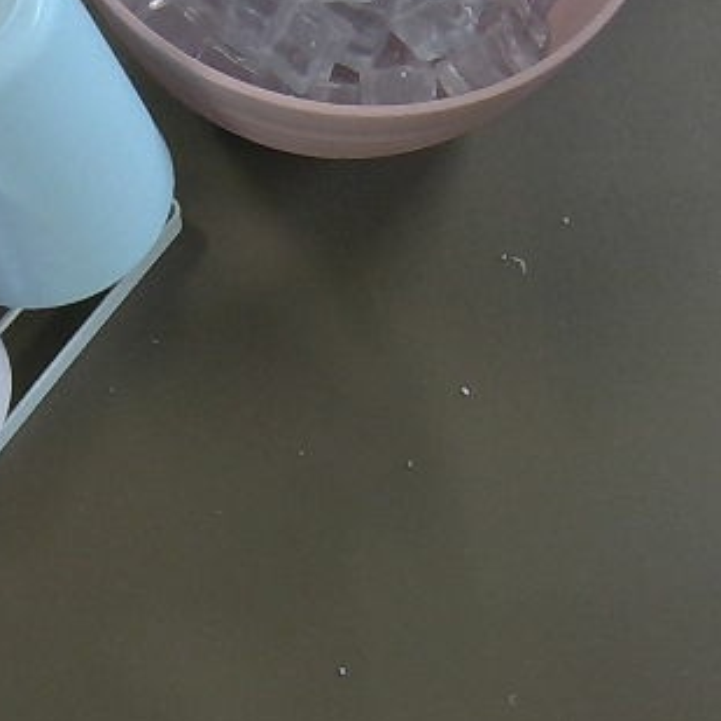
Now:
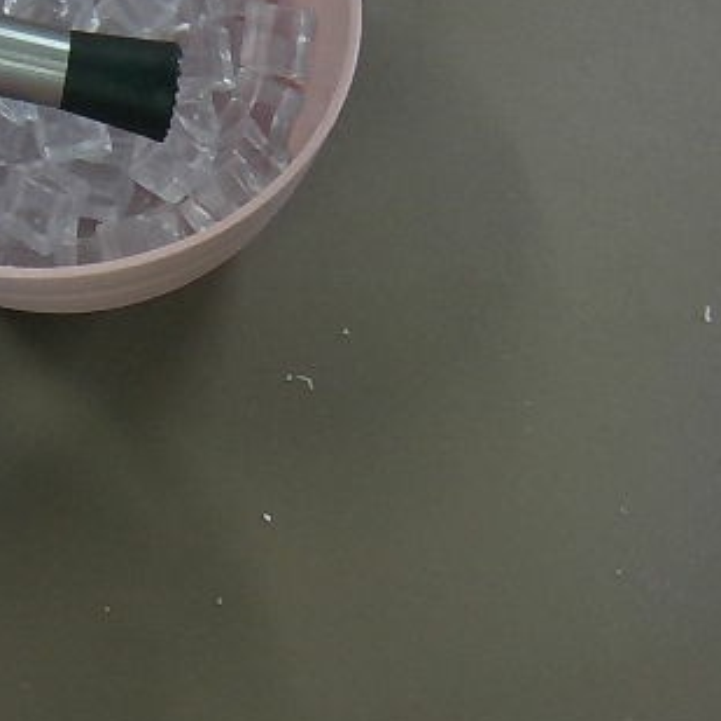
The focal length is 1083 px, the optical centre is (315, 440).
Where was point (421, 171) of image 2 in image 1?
[664, 68]
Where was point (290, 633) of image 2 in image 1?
[472, 505]
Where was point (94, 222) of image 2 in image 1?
[347, 70]
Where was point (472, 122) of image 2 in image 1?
out of view
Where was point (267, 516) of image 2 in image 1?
[465, 390]
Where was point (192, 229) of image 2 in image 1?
[445, 92]
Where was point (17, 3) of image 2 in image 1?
out of view
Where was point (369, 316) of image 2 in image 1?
[591, 207]
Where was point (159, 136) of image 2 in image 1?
out of view
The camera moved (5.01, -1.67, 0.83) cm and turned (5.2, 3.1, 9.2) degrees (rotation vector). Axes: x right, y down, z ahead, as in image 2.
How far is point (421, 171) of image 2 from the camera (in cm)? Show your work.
Same point in image 1: (664, 68)
Lens distortion: small
Corrected for the turn = (664, 68) rotated by (-5.2, -3.1, -9.2) degrees = (539, 135)
Parallax in x = 539 - 421 = 118 px
Pixels from centre = 539 - 315 = 224 px
Depth = (focal length * move right - pixels from centre * move ahead) / parallax = (1083 * 5.01 - 224 * 0.83) / 118 = (5425.83 - 185.92) / 118 = 5239.91 / 118 = 44.4 cm
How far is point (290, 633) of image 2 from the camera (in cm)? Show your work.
Same point in image 1: (472, 505)
Lens distortion: small
Corrected for the turn = (472, 505) rotated by (-5.2, -3.1, -9.2) degrees = (430, 582)
Parallax in x = 430 - 290 = 140 px
Pixels from centre = 430 - 315 = 115 px
Depth = (focal length * move right - pixels from centre * move ahead) / parallax = (1083 * 5.01 - 115 * 0.83) / 140 = (5425.83 - 95.45) / 140 = 5330.38 / 140 = 38.1 cm
